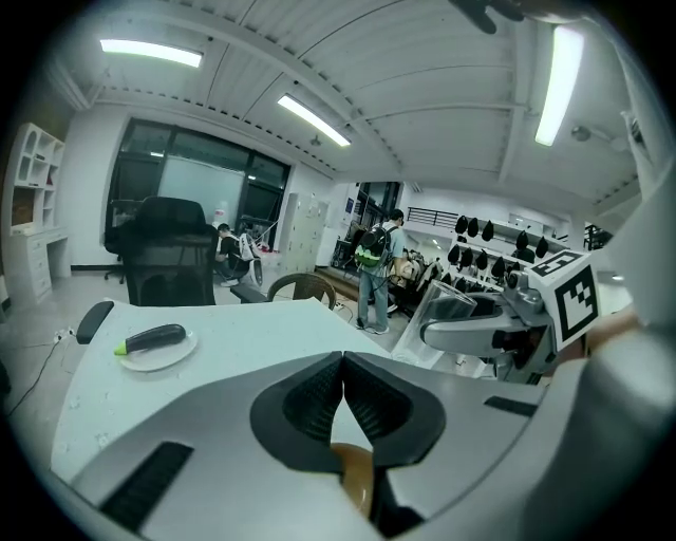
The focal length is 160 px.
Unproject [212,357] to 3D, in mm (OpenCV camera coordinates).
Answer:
(-262, 172, 252)

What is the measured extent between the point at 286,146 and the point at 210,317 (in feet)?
12.418

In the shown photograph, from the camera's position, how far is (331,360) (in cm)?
8.7

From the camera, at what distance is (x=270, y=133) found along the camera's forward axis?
243.0 centimetres

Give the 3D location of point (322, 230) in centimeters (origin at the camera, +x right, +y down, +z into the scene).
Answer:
(-44.7, -103.2, 378.5)

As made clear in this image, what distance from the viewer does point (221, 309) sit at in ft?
1.376

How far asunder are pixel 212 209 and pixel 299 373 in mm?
3700

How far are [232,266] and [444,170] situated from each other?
393.0 centimetres

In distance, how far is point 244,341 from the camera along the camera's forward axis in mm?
331

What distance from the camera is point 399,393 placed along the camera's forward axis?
0.063 meters

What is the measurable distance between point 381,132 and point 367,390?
3002 mm

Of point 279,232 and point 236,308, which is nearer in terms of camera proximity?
point 236,308

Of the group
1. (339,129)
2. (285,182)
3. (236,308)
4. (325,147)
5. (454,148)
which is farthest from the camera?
(285,182)

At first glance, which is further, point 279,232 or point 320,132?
point 279,232

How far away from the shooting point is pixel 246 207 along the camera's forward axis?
9.852 ft

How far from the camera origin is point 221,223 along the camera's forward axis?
7.491 feet

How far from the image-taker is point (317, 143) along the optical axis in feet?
6.911

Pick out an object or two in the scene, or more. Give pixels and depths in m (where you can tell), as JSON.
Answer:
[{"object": "wicker chair", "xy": [302, 288], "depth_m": 1.366}, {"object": "office chair", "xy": [163, 254]}]
